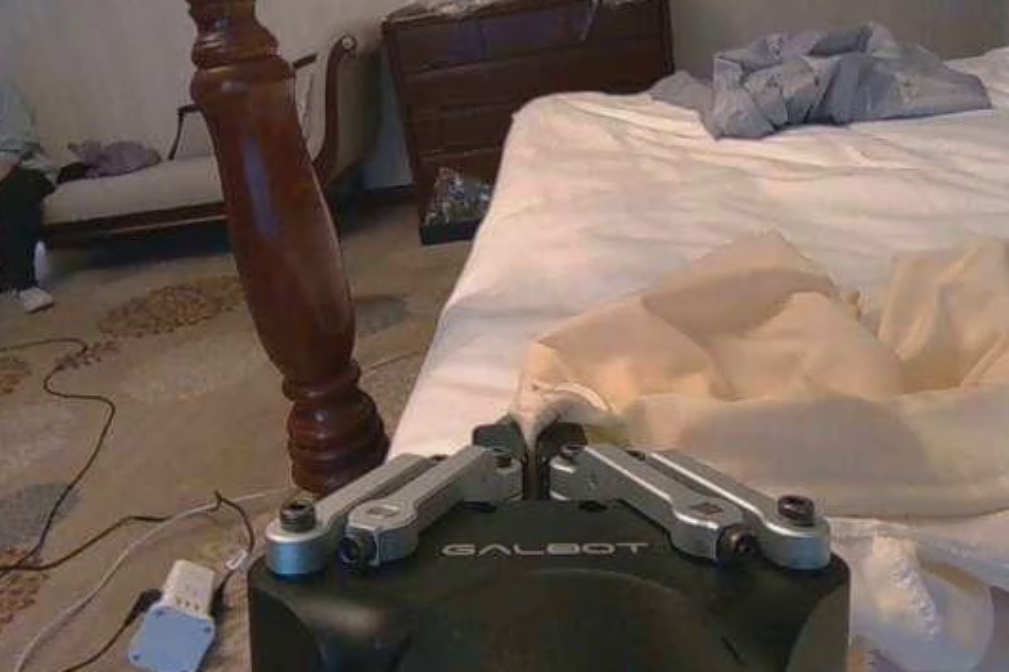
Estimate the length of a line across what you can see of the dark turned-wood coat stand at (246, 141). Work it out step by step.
Actual size ≈ 7.6 cm
Opposite edges: (214, 150), (298, 128)
Apparent size = √((298 − 214)² + (150 − 128)²) = 87 px
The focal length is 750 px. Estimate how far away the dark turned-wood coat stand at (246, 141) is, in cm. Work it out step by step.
Distance = focal length × actual size / apparent size = 750 × 7.6 / 87 = 65.5 cm
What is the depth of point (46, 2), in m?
3.664
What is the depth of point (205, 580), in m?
1.182
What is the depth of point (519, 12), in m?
3.007
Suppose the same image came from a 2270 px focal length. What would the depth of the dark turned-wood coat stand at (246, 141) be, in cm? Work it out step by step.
Distance = focal length × actual size / apparent size = 2270 × 7.6 / 87 = 198.3 cm
